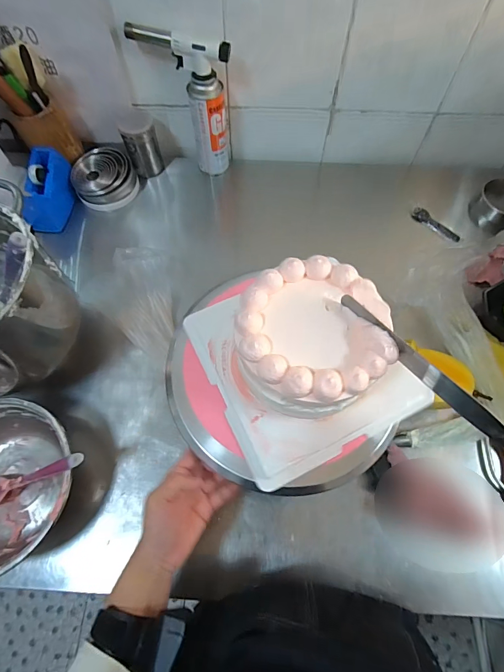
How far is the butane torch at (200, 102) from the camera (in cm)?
66.9
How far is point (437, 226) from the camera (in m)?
0.693
